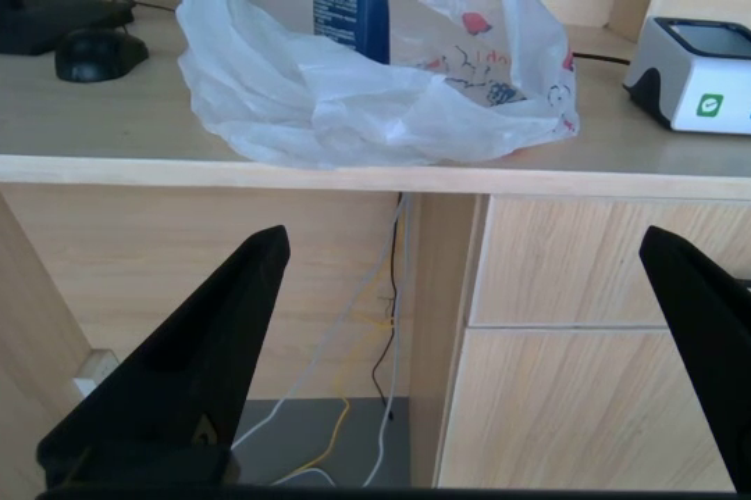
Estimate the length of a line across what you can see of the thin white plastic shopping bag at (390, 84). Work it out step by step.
Real size ≈ 28.7 cm
Edge pixels: (187, 84), (576, 84)
Size in pixels = 576 - 187 = 389 px
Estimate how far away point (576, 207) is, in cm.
30.7
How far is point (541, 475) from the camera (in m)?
0.539
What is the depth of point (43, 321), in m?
0.880
